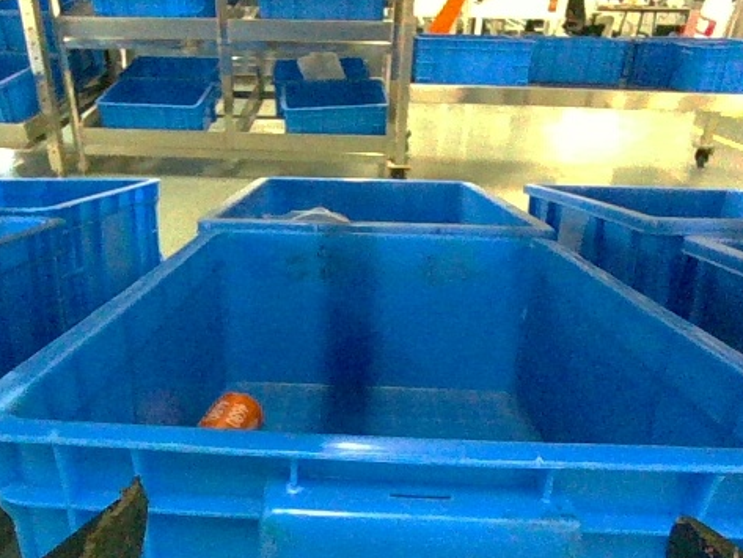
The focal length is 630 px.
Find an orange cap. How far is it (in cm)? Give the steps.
Pixel: (228, 411)
Edge pixels: (210, 409), (261, 411)
Size in the image = sqrt((261 - 210)**2 + (411 - 409)**2) = 51 px
True size ~ 4.3 cm
Depth = focal length * true size / size in the image = 630 * 4.3 / 51 = 53.1 cm
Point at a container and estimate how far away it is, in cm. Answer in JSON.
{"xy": [423, 535], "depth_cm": 20.1}
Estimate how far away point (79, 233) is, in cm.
73.7
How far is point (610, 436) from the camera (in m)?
0.390
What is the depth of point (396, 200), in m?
1.028
